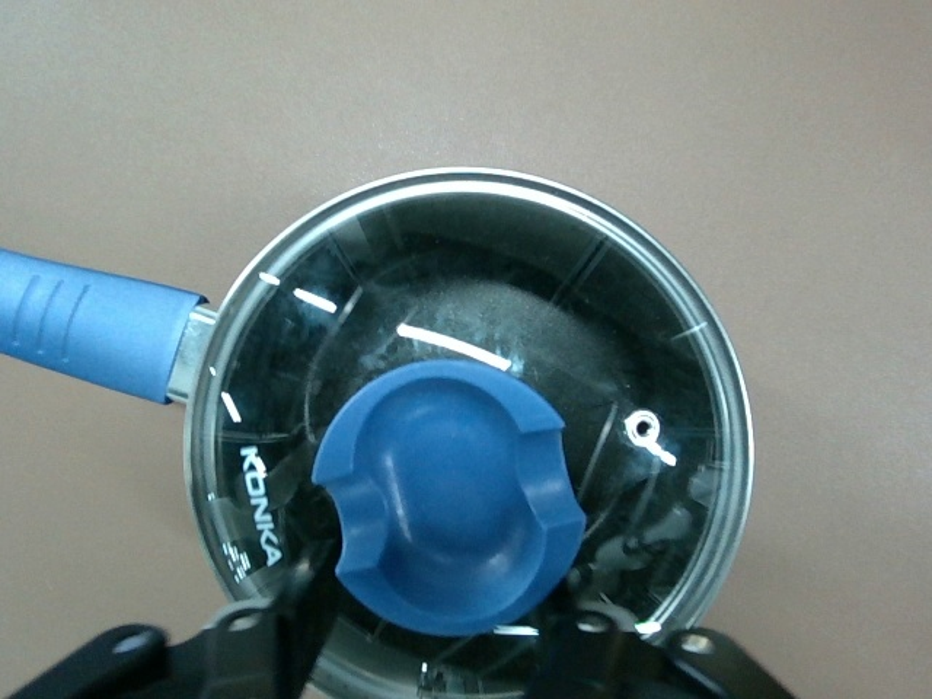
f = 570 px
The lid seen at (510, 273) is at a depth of 159 millimeters.
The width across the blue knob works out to 52 millimeters.
